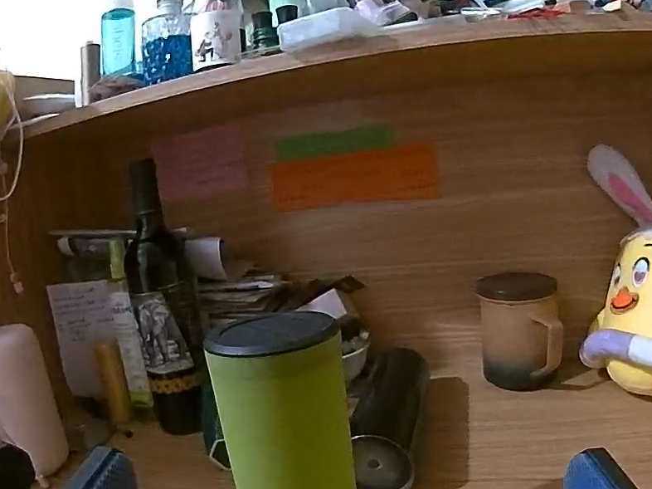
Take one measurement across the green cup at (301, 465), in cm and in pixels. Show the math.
Real size ≈ 5.9 cm
Edges: (233, 473), (351, 460)
Size in pixels = √((351 − 233)² + (473 − 460)²) = 119 px
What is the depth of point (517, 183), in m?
0.559
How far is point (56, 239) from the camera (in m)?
0.565
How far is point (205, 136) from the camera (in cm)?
63.4
